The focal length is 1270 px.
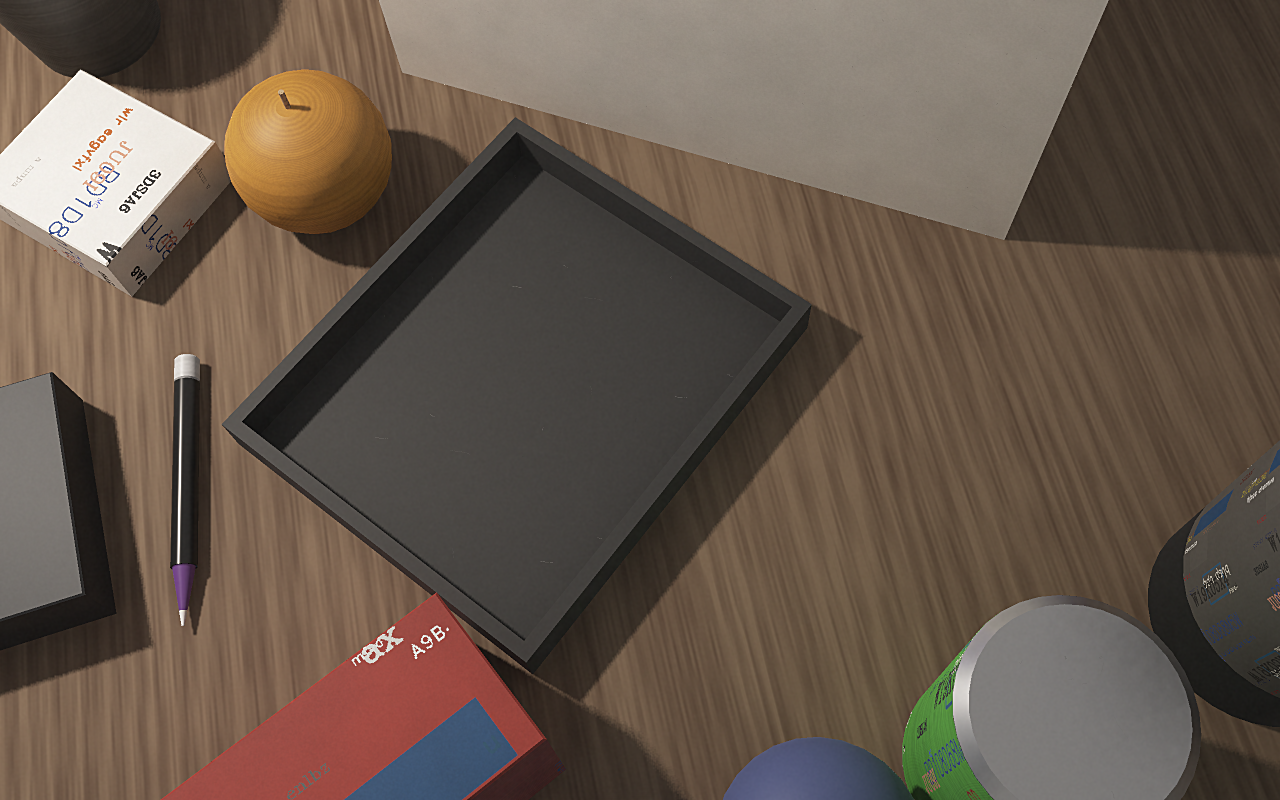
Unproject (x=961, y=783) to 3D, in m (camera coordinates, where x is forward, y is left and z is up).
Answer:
(0.397, -0.101, -0.120)

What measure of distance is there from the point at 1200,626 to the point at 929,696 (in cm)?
10.6

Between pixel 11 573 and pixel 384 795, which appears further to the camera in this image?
pixel 11 573

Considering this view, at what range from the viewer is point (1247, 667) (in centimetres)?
44.5

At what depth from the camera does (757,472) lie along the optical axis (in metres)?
0.533

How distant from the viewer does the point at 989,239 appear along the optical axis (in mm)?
575

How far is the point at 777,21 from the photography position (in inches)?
19.60

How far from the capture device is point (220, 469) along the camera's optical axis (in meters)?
0.543

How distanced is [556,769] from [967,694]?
0.165 m

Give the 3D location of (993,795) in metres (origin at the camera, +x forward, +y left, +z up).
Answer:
(0.376, -0.105, -0.117)

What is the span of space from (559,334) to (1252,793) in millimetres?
329

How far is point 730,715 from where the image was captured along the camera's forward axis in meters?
0.493

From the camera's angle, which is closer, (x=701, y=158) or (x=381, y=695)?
(x=381, y=695)

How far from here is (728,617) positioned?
20.03 inches

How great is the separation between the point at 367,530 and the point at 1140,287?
1.149 ft

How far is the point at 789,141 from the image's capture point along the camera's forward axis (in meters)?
0.565

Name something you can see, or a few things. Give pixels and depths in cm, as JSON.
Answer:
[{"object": "tray", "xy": [521, 387], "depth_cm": 55.0}, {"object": "box", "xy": [108, 181], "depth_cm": 57.0}]

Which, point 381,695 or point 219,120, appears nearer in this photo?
point 381,695
